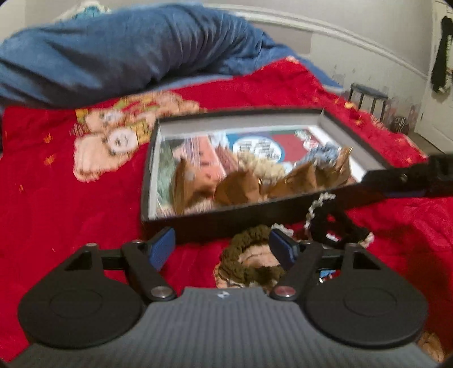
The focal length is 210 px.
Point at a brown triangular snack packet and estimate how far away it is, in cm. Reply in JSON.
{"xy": [239, 188], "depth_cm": 20.0}
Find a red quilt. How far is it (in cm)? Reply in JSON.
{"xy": [59, 203], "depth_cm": 21.4}
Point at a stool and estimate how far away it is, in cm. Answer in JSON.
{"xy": [376, 95], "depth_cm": 106.3}
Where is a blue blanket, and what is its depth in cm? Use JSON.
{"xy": [76, 63], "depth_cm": 39.7}
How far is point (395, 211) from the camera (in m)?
0.215
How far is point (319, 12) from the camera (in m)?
0.968
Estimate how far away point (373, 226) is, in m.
0.202
